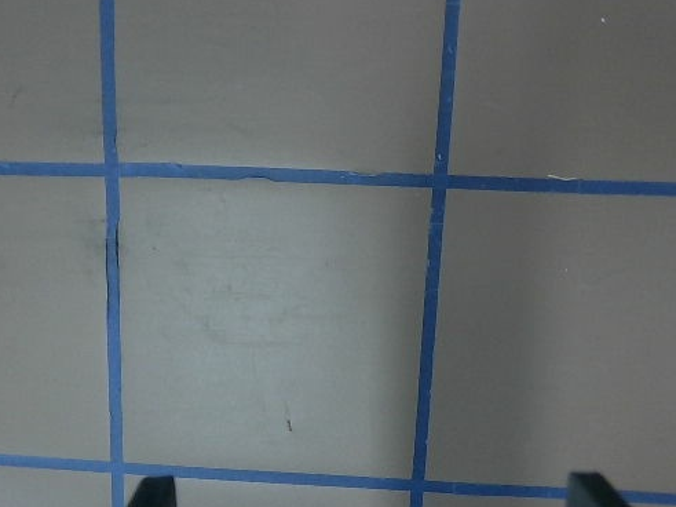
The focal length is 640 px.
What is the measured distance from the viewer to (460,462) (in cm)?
49.8

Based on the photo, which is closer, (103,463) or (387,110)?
(387,110)

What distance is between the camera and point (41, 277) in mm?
480

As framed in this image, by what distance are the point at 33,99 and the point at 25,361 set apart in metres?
0.20

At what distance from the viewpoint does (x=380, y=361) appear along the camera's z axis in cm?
48.6

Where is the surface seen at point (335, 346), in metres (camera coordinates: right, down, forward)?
(-0.002, 0.071, 0.485)

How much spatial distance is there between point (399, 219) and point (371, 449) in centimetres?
18.2

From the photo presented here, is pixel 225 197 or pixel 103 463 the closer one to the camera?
pixel 225 197

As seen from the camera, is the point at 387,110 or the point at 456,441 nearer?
the point at 387,110

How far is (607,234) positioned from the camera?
0.47m

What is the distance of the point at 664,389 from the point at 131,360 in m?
0.41

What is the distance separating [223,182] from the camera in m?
0.47

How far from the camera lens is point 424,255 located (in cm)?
47.1

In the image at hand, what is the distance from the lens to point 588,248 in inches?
18.43

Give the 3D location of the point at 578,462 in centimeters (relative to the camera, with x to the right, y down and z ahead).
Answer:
(18.6, 16.1, 49.6)

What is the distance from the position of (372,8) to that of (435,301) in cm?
21.3

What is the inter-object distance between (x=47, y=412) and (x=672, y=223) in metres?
0.49

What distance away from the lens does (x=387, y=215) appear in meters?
0.47

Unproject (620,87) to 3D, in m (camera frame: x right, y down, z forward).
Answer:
(0.196, -0.115, 0.448)

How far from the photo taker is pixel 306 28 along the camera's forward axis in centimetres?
44.5

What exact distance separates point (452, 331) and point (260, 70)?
236mm
